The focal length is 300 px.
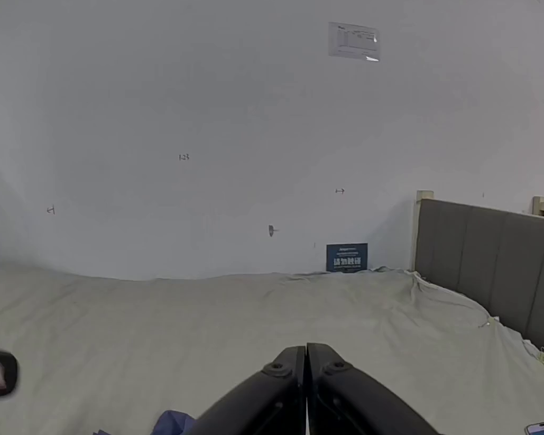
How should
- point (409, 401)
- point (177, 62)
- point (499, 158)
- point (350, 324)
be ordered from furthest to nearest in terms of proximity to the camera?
point (499, 158) > point (177, 62) > point (350, 324) > point (409, 401)

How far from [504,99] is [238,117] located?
129.8 cm

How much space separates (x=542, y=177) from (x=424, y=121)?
33.66 inches

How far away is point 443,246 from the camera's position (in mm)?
893

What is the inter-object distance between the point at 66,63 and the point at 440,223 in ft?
5.425

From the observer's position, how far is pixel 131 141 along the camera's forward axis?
3.584ft

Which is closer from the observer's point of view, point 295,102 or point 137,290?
point 137,290

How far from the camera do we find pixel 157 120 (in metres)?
1.087

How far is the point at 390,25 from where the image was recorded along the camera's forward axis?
106.6 cm

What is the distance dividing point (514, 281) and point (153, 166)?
1.230 meters

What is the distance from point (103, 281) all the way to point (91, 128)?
0.609 meters

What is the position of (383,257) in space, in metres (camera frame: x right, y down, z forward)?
(0.464, 0.169, 1.198)

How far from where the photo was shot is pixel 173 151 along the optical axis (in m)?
1.106

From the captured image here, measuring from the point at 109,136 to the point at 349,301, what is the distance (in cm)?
108.3

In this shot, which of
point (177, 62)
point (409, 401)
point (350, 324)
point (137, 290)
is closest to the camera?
point (409, 401)

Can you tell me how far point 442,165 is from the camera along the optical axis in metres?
1.157

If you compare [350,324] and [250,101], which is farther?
[250,101]

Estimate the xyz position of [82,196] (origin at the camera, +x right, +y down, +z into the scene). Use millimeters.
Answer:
(-795, -84, 1109)

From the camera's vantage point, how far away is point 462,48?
1.085 metres

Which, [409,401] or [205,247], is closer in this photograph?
[409,401]

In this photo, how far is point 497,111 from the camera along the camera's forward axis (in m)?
1.132

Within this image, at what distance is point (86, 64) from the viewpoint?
1035mm

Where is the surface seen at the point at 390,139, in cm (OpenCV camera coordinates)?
(47.8, -32.3, 113.4)
